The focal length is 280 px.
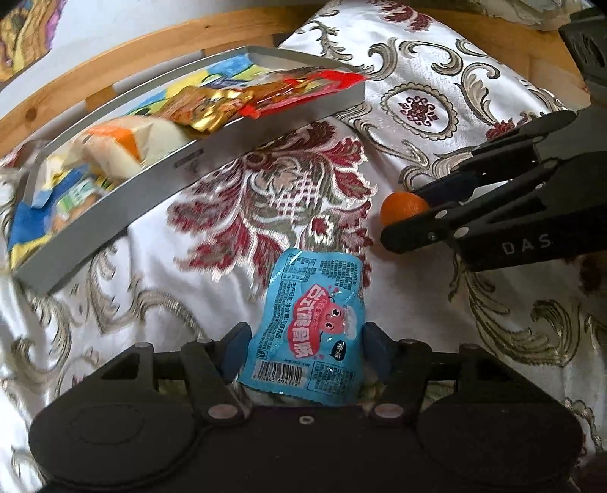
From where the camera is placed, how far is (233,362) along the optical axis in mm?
111

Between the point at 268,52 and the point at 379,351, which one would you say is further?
the point at 268,52

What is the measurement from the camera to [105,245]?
7.12 inches

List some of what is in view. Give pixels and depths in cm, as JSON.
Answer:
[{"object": "blue snack packet", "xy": [314, 334], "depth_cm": 13.8}]

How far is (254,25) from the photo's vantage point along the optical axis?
0.32 meters

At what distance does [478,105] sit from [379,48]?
0.14 metres

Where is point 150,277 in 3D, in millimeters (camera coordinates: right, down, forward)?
(-92, 10, 149)

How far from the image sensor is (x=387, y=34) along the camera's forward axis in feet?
0.80

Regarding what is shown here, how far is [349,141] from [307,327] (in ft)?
0.50

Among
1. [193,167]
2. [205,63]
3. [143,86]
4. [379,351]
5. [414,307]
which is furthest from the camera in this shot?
[205,63]

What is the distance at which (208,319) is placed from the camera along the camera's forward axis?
0.15 meters

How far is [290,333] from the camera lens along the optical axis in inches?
5.51

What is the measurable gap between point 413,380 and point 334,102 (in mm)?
233

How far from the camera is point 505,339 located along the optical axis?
0.13m

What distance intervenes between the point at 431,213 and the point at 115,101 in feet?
1.31

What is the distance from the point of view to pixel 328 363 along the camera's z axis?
0.13 metres

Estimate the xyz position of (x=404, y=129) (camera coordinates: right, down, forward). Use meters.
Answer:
(0.089, -0.122, 0.230)

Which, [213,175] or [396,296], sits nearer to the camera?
[396,296]
